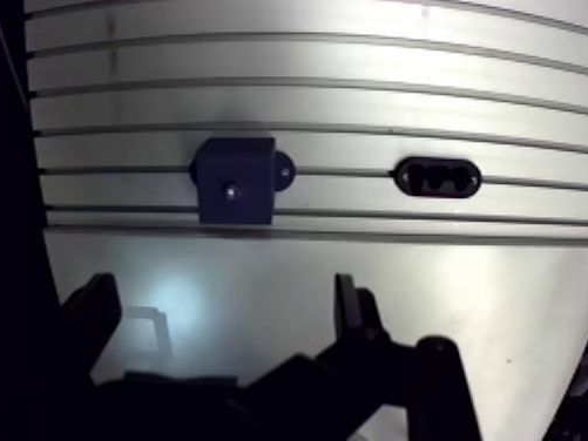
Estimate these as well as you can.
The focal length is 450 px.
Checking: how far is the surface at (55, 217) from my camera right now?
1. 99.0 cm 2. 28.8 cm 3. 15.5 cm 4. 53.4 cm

4

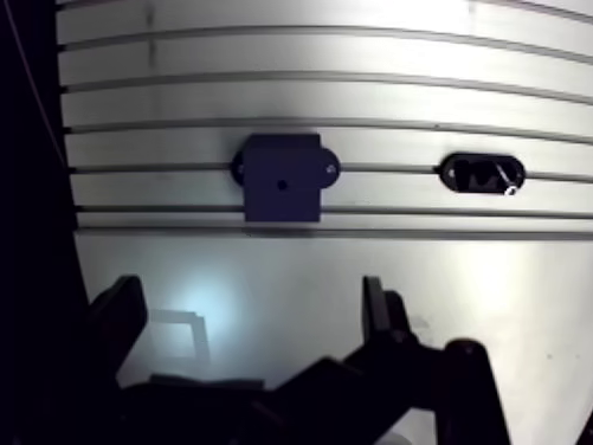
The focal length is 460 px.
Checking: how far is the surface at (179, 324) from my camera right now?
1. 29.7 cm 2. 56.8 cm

2

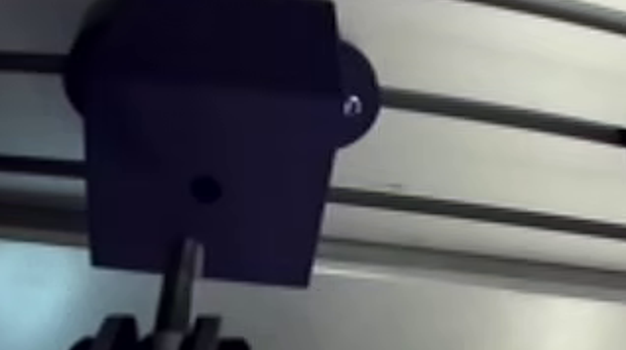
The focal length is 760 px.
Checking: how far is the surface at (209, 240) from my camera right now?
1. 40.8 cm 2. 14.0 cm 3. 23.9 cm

3

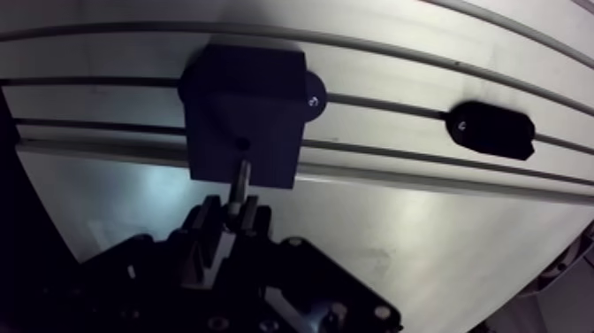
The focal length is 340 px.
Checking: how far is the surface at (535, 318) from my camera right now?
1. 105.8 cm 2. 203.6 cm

2

